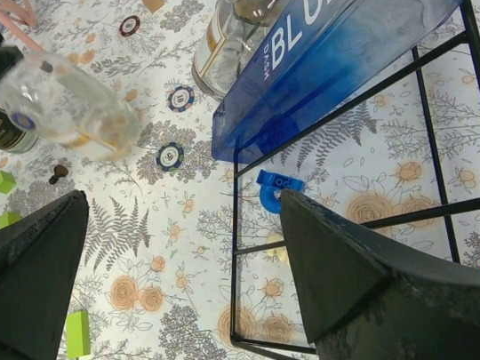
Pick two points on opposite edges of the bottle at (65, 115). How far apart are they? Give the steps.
Real size: about 8.5 cm
Endpoints: (49, 138), (93, 78)
Size in pixels = sqrt((93 - 49)^2 + (138 - 78)^2) = 74 px
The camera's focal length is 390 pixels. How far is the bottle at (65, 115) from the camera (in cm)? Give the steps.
Distance = focal length * real size / size in pixels = 390 * 8.5 / 74 = 44.8 cm
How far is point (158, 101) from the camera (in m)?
0.54
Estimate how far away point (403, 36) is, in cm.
21.4
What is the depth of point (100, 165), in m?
0.55
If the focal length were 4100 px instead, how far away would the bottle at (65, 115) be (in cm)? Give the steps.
Distance = focal length * real size / size in pixels = 4100 * 8.5 / 74 = 470.9 cm
